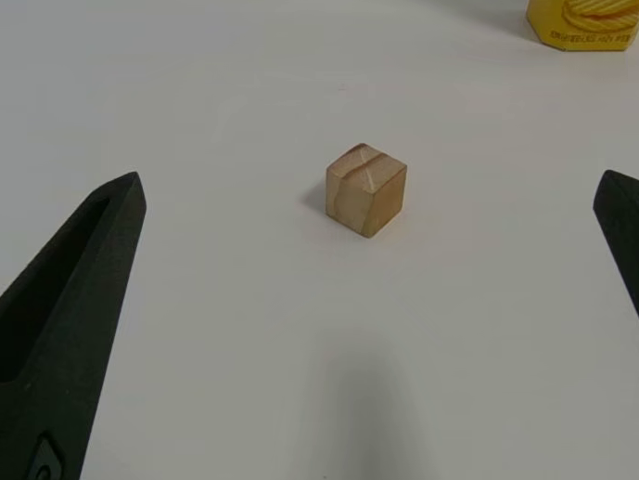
Query: Along the viewing direction, how far away is point 305,390?
Result: roughly 20 centimeters
Query: From point 480,389, how far is point 81,136?
Result: roughly 23 centimeters
Query: depth of point 81,136
Result: roughly 30 centimeters
Query: Depth to point 478,270, please.
Result: roughly 24 centimeters
Query: If you measured from the camera, would point 443,178 or point 480,389 be closer?
Result: point 480,389
